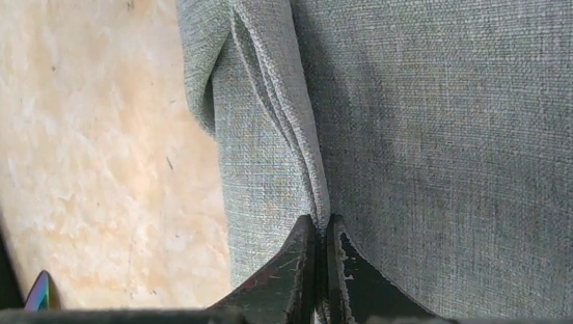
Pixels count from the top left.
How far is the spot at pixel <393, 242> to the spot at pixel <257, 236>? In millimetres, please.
around 56 millimetres

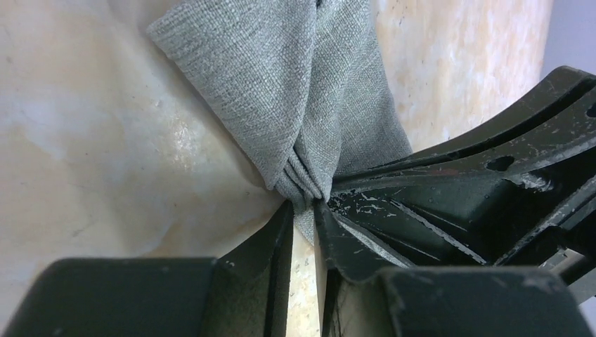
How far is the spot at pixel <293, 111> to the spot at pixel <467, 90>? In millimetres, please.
around 246 millimetres

